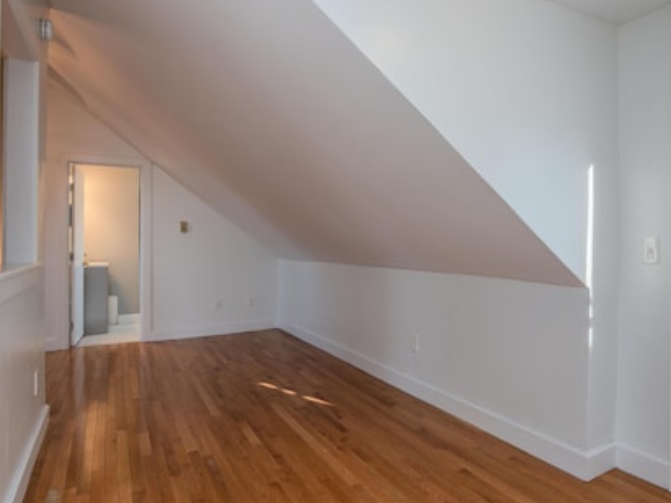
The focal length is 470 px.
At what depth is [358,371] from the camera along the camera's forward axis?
4.13 m

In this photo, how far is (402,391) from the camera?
3570mm

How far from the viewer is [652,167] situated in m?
2.15

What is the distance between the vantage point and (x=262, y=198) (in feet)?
13.7

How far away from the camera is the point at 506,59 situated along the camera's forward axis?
6.54 feet

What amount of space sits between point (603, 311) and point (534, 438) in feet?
2.60

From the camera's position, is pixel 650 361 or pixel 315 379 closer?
pixel 650 361

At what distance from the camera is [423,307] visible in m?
3.42

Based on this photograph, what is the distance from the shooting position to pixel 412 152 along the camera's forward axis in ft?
7.04

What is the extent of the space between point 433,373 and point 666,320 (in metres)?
1.58

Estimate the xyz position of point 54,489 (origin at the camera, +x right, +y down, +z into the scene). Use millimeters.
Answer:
(-1281, 1094, 2340)

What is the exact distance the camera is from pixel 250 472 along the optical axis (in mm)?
2411

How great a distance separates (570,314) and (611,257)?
0.36m

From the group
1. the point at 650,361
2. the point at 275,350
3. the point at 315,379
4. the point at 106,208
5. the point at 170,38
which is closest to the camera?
the point at 650,361

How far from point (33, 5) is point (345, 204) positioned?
196 cm

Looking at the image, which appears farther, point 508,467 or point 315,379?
point 315,379

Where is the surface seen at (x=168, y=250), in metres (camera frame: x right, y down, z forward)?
(-1.87, -0.02, 5.58)

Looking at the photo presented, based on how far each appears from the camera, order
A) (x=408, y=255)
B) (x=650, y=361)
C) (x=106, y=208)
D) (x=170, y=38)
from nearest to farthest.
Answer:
(x=650, y=361) → (x=170, y=38) → (x=408, y=255) → (x=106, y=208)

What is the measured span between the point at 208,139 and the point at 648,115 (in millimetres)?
2952

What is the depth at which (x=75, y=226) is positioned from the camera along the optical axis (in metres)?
5.50

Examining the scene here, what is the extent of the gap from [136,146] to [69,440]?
328 cm

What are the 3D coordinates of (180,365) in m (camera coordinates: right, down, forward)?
(-1.39, 1.03, 4.47)

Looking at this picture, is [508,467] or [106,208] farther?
[106,208]
